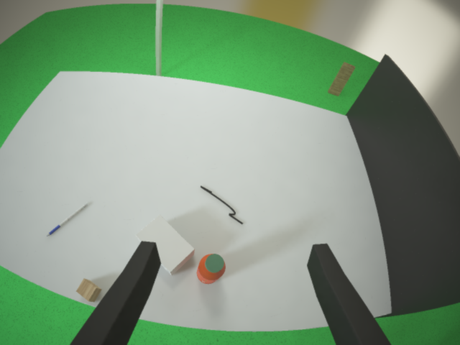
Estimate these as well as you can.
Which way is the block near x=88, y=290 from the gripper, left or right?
left

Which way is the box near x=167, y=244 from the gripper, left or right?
left

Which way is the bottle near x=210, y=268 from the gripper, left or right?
left

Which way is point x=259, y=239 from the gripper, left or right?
right

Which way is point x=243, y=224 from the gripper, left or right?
right

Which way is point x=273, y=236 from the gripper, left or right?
right

